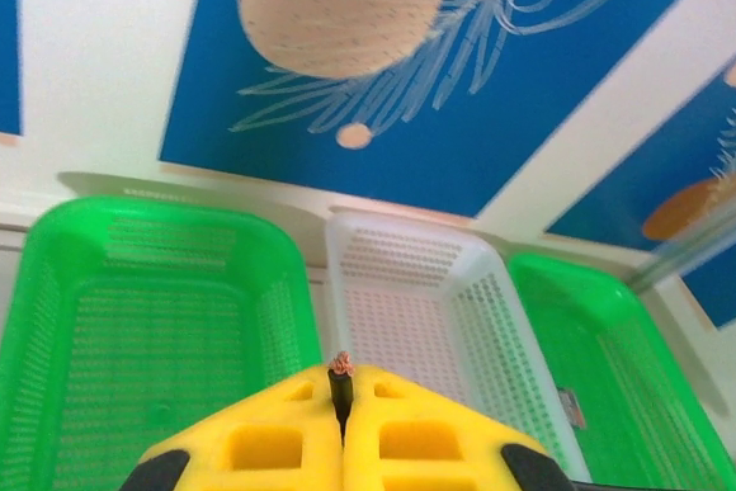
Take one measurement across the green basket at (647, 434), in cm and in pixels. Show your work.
Real span ≈ 14.8 cm
Edges: (577, 399), (670, 352)
Span in the image = √((670 - 577)² + (399 - 352)²) = 104 px
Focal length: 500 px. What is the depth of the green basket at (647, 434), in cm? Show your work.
Depth = focal length · real span / span in the image = 500 · 14.8 / 104 = 71.2 cm
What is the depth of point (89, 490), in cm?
41.6
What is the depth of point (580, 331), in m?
0.808
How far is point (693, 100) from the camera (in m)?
0.570
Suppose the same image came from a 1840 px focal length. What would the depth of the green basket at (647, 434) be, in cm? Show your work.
Depth = focal length · real span / span in the image = 1840 · 14.8 / 104 = 261.8 cm
